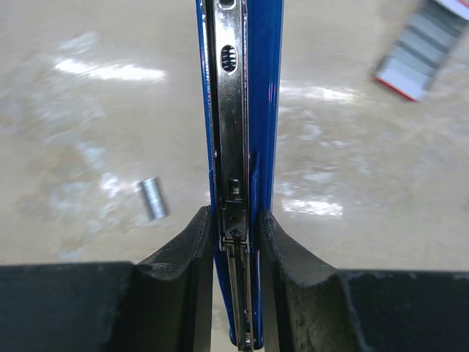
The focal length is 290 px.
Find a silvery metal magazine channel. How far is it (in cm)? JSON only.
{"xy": [229, 118], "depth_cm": 10.8}
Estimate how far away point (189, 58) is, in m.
0.227
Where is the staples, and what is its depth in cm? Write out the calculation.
Pixel: (152, 199)
Endpoints: (147, 179), (159, 218)
Size in the image = sqrt((159 - 147)^2 + (218 - 179)^2) = 41 px
Real size: about 3.6 cm
Depth = focal length * real size / size in the image = 290 * 3.6 / 41 = 25.5 cm
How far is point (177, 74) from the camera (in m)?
0.230
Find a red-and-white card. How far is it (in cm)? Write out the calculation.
Pixel: (421, 48)
Endpoints: (402, 30), (446, 58)
Size in the image = sqrt((446 - 402)^2 + (58 - 30)^2) = 52 px
Real size: about 4.0 cm
Depth = focal length * real size / size in the image = 290 * 4.0 / 52 = 22.3 cm
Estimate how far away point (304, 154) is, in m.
0.241
